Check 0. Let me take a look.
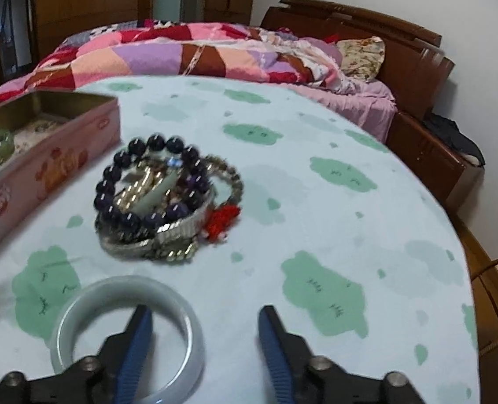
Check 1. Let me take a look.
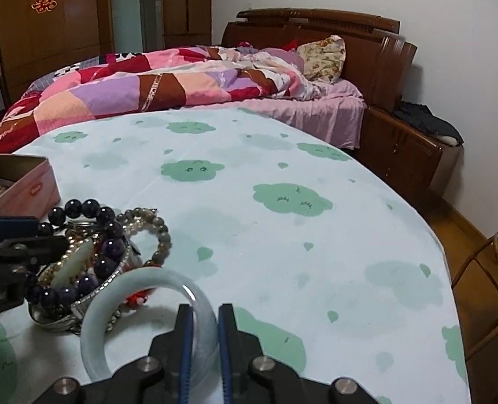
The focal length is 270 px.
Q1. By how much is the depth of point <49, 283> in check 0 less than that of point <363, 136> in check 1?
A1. 1356 mm

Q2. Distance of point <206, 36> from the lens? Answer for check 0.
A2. 1132 mm

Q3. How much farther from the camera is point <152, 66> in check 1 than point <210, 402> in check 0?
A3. 1021 mm

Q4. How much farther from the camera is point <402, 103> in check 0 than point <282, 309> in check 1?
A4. 1254 mm

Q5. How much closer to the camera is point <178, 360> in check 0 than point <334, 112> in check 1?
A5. 1211 mm

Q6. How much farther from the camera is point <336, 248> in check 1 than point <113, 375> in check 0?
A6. 133 mm

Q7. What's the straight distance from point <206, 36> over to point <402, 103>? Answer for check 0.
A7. 1176 mm

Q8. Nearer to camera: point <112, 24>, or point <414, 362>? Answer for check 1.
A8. Point <414, 362>

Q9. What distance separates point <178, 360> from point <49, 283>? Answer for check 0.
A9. 87 mm

